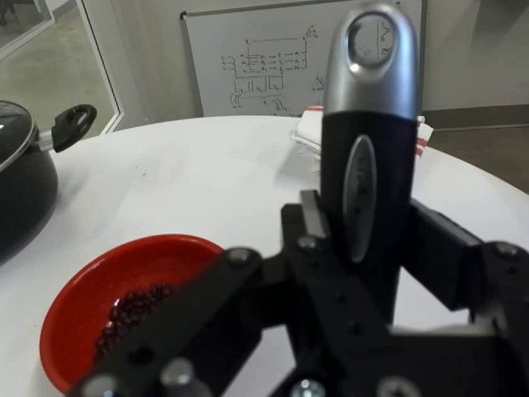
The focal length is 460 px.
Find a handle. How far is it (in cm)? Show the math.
Location: (370, 88)
Edge pixels: (321, 156), (413, 163)
Size in pixels = √((413 - 321)² + (163 - 156)²) = 92 px
Physical size ≈ 2.9 cm
Depth = focal length × physical size / size in pixels = 460 × 2.9 / 92 = 14.5 cm
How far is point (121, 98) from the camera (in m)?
1.886
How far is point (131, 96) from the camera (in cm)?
195.6
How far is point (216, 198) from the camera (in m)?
0.574
